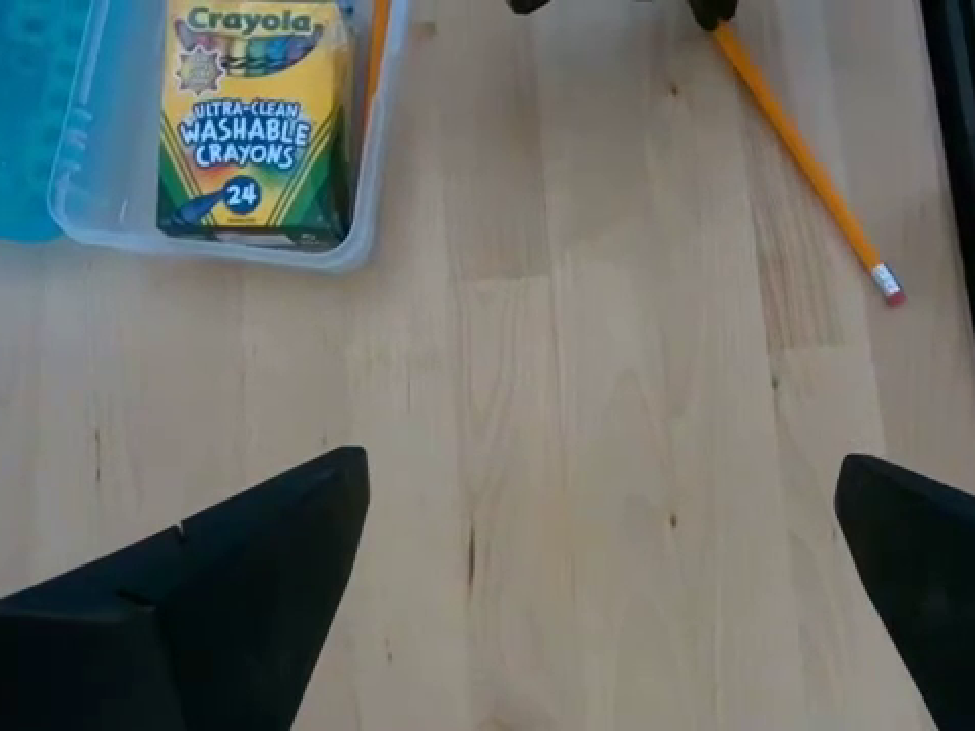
I need to center on the yellow-green crayon box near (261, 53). Shift left or right? Answer: left
From the hand camera, give the yellow-green crayon box's vertical offset from the gripper centerline. A rough figure will do. Answer: 87 mm up
